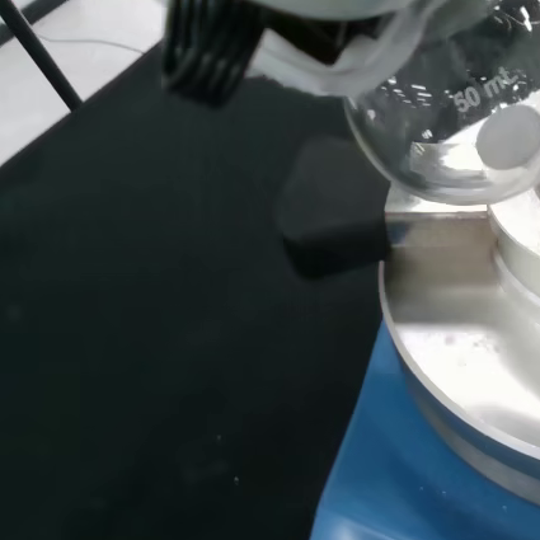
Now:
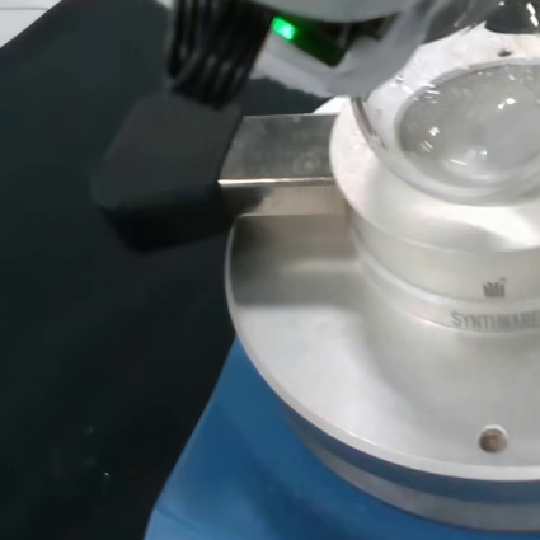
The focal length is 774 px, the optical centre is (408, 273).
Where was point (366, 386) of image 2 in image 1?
[521, 397]
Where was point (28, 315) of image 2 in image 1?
[149, 332]
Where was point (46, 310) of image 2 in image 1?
[166, 328]
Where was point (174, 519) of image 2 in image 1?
[339, 512]
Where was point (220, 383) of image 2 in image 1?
[363, 394]
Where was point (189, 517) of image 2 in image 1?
[352, 512]
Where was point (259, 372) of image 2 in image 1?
[423, 383]
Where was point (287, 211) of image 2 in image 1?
[438, 243]
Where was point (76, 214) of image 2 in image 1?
[187, 239]
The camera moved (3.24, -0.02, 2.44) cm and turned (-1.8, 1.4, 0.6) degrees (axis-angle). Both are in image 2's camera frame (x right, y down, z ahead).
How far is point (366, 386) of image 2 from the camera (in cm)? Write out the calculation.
Match in image 1: (521, 397)
Lens distortion: small
With the camera's turn undone = (521, 397) rotated by (1.8, -1.4, -0.6) degrees = (502, 371)
Shift in x = 502 - 366 = 136 px
Pixels from centre = 502 - 408 = 94 px
Depth = (focal length * move right - pixels from centre * move ahead) / shift = (774 * 3.24 - 94 * 2.44) / 136 = (2507.76 - 229.36) / 136 = 2278.4 / 136 = 16.8 cm
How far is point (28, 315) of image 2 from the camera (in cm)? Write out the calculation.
Match in image 1: (149, 332)
Lens distortion: small
With the camera's turn undone = (149, 332) rotated by (1.8, -1.4, -0.6) degrees = (129, 311)
Shift in x = 129 - 28 = 101 px
Pixels from centre = 129 - 408 = -279 px
Depth = (focal length * move right - pixels from centre * move ahead) / shift = (774 * 3.24 - (-279) * 2.44) / 101 = (2507.76 - (-680.76)) / 101 = 3188.52 / 101 = 31.6 cm
